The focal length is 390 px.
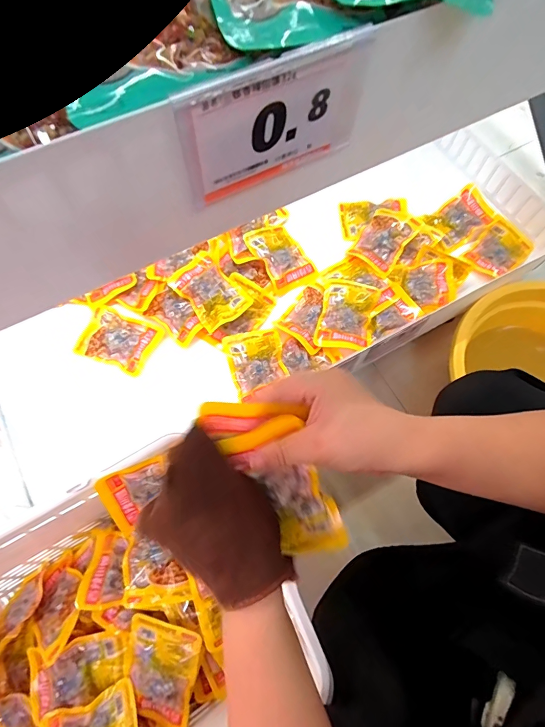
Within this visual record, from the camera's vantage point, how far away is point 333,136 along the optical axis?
0.224 m

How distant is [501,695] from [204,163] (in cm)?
42.0

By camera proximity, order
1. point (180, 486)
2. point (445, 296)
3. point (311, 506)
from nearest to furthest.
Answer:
point (180, 486) → point (311, 506) → point (445, 296)

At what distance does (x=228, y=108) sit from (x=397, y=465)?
0.229 meters

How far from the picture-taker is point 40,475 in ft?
1.707

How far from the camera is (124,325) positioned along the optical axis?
579 millimetres

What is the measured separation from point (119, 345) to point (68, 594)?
32.6cm

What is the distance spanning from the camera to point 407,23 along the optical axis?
0.601 ft

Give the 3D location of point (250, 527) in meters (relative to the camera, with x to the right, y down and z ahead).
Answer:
(-0.015, 0.110, 0.261)

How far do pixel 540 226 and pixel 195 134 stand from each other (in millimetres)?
667

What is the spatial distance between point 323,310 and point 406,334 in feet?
0.412

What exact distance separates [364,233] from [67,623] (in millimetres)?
685

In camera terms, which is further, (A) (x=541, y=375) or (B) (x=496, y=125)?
(B) (x=496, y=125)

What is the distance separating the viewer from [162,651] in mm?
436

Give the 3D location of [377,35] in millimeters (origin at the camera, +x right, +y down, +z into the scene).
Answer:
(48, -150, 178)

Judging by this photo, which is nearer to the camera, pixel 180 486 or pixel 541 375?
pixel 180 486

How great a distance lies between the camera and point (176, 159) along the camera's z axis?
184mm

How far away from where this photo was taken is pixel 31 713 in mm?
451

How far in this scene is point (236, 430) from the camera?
291 millimetres

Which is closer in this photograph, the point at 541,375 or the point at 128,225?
the point at 128,225

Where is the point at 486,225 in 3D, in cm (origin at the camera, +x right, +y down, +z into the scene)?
(35.7, -23.1, 65.0)

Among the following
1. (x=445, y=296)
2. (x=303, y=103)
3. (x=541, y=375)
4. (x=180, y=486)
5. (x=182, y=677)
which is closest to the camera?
(x=303, y=103)

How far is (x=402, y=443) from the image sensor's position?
26.5 cm
